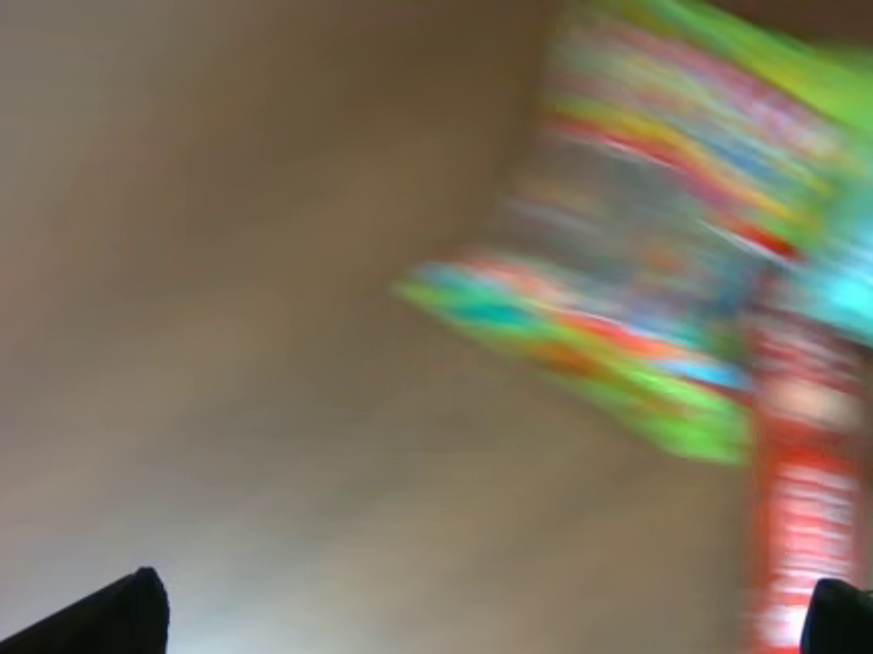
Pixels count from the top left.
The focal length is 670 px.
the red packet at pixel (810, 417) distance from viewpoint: 25.0 cm
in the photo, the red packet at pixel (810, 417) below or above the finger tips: Above
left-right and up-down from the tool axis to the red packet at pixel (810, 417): Right: 12.2 cm / down: 5.1 cm
